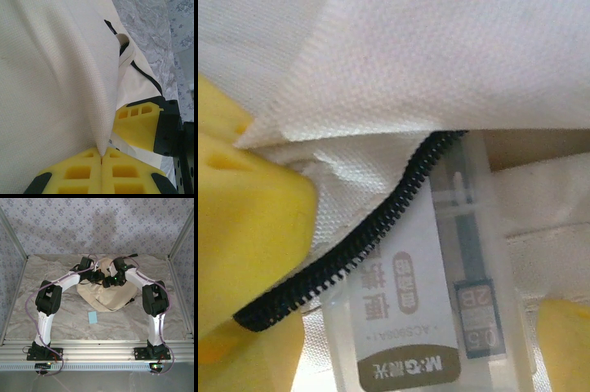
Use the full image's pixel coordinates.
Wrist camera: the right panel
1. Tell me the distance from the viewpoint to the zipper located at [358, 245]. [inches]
3.0 in
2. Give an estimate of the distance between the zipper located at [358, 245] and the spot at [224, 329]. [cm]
3.7 cm
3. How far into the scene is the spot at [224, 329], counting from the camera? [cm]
7.6 cm
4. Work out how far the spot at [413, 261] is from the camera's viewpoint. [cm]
8.2 cm
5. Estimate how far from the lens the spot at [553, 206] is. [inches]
3.7 in
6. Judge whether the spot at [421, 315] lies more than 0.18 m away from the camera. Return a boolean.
false
